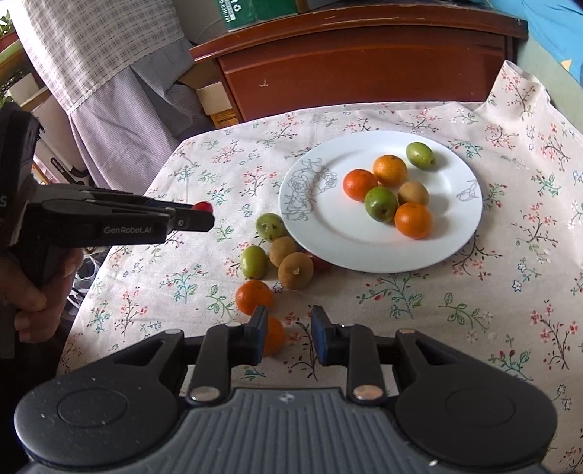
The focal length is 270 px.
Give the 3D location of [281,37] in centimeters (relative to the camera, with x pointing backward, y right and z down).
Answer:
(-30.5, -1.2, -27.2)

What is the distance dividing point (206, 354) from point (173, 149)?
0.623 meters

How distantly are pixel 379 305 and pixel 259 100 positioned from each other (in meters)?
0.367

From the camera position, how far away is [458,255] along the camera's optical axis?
0.673 feet

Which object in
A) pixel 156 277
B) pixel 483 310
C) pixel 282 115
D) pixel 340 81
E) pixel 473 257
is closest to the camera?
pixel 483 310

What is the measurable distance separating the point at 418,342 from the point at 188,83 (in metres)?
0.680

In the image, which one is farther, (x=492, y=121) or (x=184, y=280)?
(x=492, y=121)

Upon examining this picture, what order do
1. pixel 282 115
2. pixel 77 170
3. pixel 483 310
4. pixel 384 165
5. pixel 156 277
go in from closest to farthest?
pixel 483 310 → pixel 384 165 → pixel 156 277 → pixel 282 115 → pixel 77 170

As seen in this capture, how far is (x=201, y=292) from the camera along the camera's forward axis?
255mm

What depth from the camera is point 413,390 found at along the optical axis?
0.054m

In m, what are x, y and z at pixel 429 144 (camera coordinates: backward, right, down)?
(-0.286, 0.163, -0.110)

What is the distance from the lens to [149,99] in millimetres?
506

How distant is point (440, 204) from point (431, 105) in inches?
8.13

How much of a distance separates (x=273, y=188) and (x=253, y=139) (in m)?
0.140

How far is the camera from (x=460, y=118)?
1.019 feet

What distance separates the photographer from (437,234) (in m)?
0.215

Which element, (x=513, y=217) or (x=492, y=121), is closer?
(x=513, y=217)

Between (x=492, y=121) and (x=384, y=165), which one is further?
(x=492, y=121)

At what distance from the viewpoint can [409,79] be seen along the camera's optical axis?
326mm

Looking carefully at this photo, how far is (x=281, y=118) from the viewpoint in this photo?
0.421 m

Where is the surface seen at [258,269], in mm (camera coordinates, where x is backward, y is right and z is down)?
(-240, -29, 28)

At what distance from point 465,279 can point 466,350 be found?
0.059 meters

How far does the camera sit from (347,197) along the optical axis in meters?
0.276
